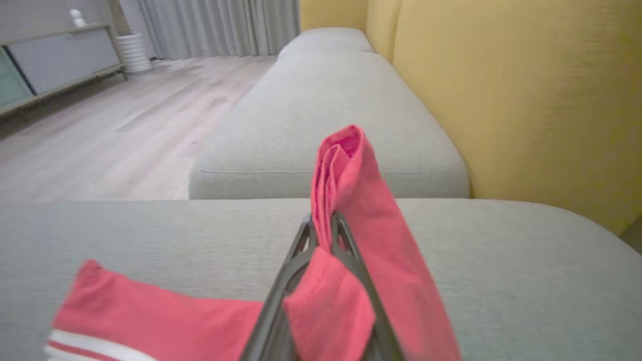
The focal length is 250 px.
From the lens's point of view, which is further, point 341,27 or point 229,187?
point 341,27

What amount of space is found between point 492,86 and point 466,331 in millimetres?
440

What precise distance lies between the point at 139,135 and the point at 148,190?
61.2 centimetres

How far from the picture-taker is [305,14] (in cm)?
217.3

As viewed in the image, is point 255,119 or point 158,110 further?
point 158,110

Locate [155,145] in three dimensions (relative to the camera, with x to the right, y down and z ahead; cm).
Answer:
(-85.3, -28.3, 126.1)

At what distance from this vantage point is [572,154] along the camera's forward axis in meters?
0.350

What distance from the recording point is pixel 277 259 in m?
0.239

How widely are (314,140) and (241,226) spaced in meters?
0.258

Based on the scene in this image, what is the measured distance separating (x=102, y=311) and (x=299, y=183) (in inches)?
12.73

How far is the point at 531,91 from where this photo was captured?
0.351 meters

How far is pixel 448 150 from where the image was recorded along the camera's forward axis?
18.90 inches

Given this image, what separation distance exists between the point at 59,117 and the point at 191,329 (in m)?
2.430

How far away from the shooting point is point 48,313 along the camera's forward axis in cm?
19.5

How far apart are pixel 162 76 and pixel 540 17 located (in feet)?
9.885

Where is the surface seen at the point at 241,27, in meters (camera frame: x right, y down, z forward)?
(-0.956, -2.083, 2.929)

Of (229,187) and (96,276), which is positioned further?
(229,187)

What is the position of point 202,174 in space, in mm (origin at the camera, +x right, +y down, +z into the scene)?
(-221, -48, 462)

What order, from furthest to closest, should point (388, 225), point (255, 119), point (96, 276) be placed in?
1. point (255, 119)
2. point (96, 276)
3. point (388, 225)

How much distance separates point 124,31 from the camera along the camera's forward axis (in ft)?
7.932

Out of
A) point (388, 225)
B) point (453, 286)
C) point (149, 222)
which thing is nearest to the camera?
point (388, 225)

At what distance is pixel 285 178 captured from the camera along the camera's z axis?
0.445 metres

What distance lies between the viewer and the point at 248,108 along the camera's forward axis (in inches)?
24.46
